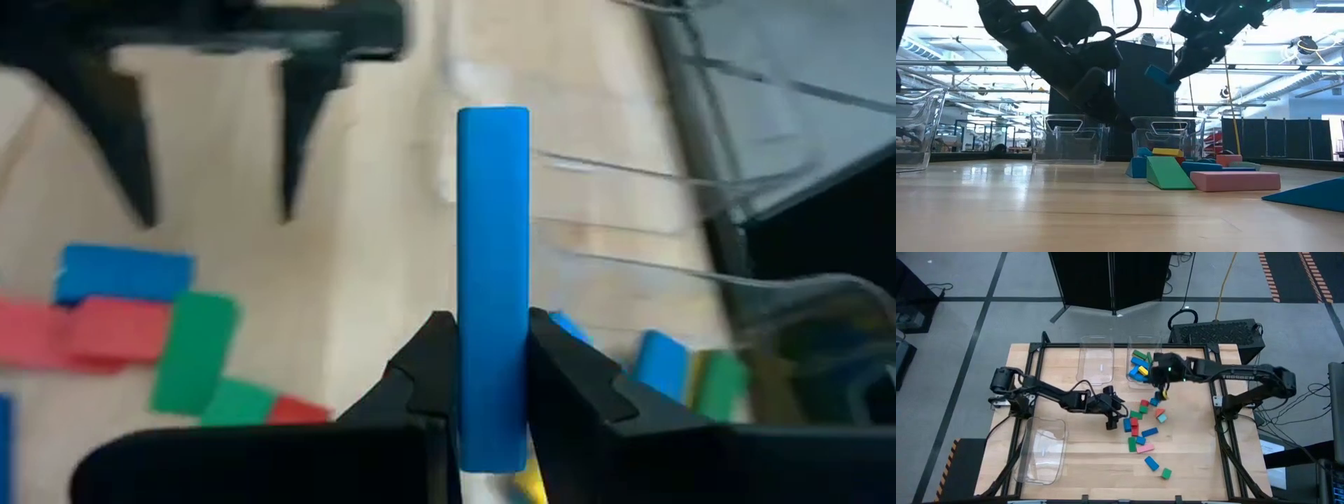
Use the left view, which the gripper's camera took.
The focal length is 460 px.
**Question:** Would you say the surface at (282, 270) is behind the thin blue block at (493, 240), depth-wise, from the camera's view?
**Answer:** yes

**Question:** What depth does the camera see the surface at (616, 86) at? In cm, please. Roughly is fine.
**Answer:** 45

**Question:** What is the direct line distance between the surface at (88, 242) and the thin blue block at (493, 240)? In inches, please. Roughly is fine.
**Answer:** 11

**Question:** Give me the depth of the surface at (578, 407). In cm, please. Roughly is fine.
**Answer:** 7

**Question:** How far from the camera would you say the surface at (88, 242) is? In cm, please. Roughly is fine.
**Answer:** 26

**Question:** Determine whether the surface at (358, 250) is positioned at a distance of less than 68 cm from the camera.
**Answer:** yes

